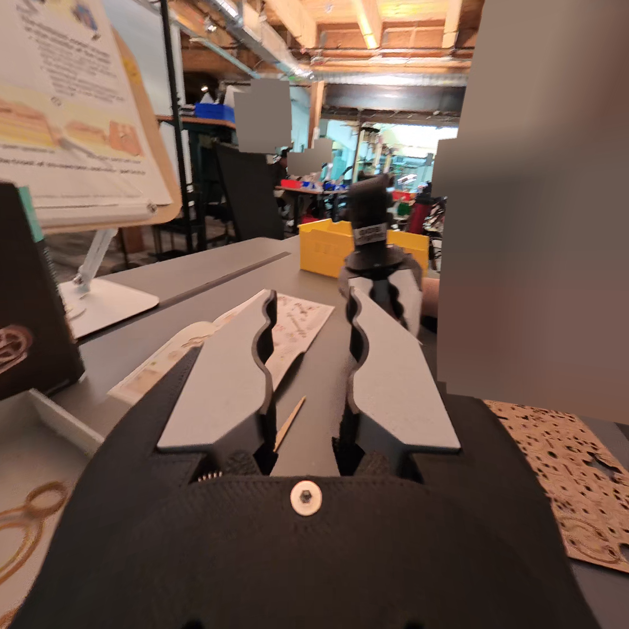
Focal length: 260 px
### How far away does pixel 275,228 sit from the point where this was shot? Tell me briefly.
Pixel 275,228 sits about 127.7 cm away.

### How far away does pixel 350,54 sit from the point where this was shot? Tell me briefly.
Pixel 350,54 sits about 477.2 cm away.

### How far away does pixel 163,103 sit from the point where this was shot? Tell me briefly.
Pixel 163,103 sits about 423.5 cm away.

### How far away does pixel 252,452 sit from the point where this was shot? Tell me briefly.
Pixel 252,452 sits about 7.5 cm away.

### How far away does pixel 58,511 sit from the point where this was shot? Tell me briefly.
Pixel 58,511 sits about 15.9 cm away.

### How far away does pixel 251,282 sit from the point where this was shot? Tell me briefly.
Pixel 251,282 sits about 53.1 cm away.

